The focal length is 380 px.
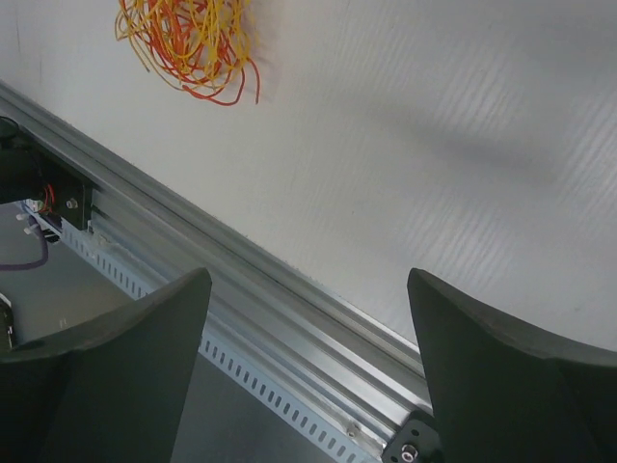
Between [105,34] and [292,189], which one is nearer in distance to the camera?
[292,189]

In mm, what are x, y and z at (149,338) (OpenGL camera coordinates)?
(-40, -26, -95)

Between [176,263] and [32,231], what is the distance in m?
0.289

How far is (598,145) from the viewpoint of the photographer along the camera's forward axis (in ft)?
0.647

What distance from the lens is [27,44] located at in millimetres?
413

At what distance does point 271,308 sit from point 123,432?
0.888ft

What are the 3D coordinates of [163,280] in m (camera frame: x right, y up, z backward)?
(-0.163, -0.048, -0.418)

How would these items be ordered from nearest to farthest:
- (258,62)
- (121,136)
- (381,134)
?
1. (381,134)
2. (258,62)
3. (121,136)

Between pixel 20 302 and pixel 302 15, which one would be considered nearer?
pixel 302 15

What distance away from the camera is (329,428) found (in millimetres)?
361

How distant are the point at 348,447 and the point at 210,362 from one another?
17.3 centimetres

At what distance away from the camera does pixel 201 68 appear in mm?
279

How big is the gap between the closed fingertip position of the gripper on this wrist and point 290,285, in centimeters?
18.6

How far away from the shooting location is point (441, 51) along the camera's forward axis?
220 mm

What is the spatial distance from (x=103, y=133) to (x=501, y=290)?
40.2 cm

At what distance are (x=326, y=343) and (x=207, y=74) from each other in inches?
9.56

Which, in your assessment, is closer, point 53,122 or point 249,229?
point 249,229

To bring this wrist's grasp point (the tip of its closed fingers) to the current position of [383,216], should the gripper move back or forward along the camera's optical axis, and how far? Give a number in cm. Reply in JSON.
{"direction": "forward", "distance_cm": 11.9}

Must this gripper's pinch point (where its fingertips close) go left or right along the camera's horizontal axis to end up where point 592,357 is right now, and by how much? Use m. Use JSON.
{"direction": "right", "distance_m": 0.052}

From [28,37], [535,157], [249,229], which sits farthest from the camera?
[28,37]

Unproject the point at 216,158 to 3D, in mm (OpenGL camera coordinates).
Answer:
(-81, 68, -328)

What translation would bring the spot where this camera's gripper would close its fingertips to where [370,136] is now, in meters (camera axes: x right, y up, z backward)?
(0.043, 0.086, -0.106)

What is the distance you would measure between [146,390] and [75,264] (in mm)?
498

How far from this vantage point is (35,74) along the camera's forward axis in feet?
1.387

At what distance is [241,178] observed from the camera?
322mm

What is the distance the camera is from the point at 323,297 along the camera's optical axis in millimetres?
319

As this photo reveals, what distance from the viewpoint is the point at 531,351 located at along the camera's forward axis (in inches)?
2.83
